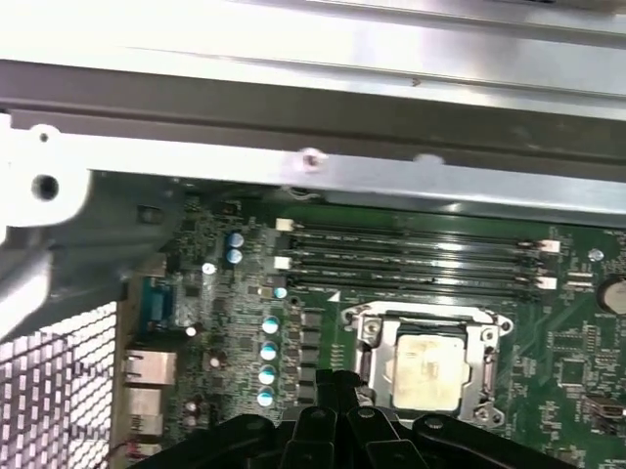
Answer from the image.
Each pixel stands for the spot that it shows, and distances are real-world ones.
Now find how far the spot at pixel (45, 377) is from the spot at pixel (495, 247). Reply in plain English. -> 0.225 m or so.
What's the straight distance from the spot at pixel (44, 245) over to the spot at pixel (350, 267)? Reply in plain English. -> Close to 0.161 m.
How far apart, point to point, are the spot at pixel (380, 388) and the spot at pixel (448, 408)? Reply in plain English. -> Roughly 0.042 m in a straight line.
